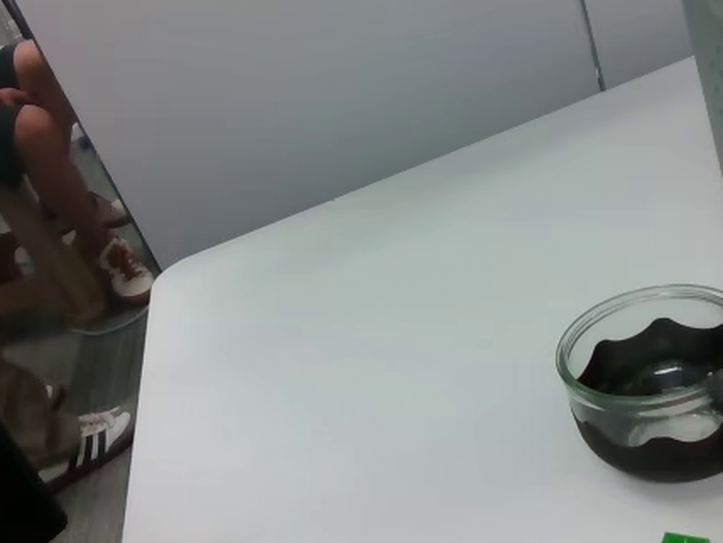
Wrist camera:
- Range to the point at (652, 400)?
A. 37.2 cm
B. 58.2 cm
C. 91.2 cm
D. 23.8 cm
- A. 37.2 cm
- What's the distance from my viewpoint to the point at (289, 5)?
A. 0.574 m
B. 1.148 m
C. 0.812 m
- C. 0.812 m
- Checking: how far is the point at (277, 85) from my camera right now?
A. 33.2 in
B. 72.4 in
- A. 33.2 in
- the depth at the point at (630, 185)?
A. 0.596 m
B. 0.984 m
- A. 0.596 m
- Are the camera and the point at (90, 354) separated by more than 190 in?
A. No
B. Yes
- A. No
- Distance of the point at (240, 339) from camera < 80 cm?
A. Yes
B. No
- A. Yes
